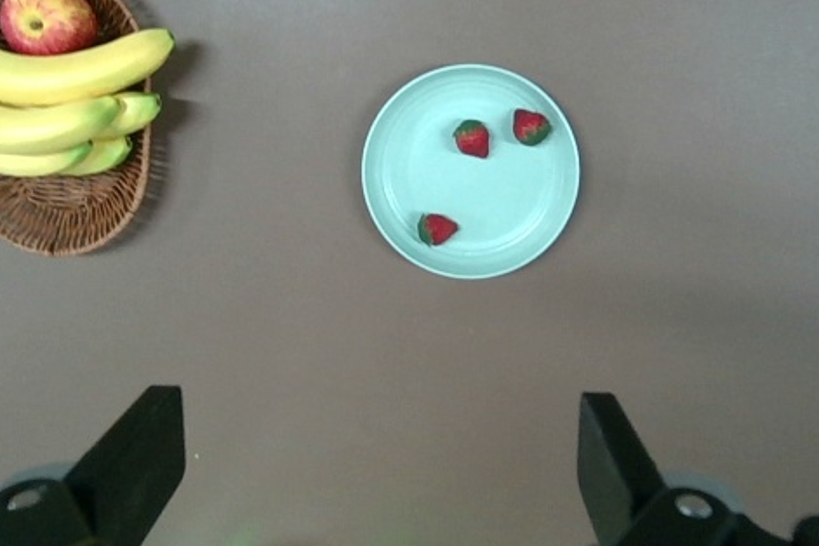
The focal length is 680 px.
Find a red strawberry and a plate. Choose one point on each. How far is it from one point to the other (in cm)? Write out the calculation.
Red strawberry: pixel (472, 134), depth ≈ 60.7 cm
Plate: pixel (510, 199), depth ≈ 63.8 cm
Offset across the image ≈ 7.0 cm
Depth offset = 63.8 - 60.7 = 3.1 cm
Straight-line distance = √(offset across the image² + depth offset²) = √(7.0² + 3.1²) = 7.7 cm
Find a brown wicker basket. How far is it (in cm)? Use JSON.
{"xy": [49, 216], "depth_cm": 66.9}
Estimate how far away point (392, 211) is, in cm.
64.2
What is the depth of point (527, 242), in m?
0.63
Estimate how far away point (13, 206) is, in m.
0.67
